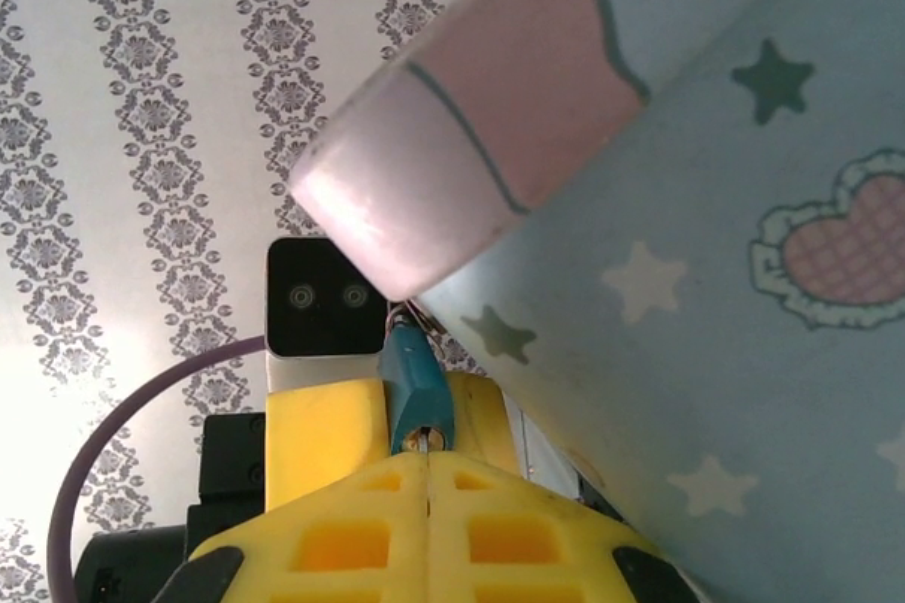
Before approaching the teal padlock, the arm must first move 4 millimetres left and 5 millimetres up.
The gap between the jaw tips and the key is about 13 millimetres.
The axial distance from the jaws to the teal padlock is 20 millimetres.
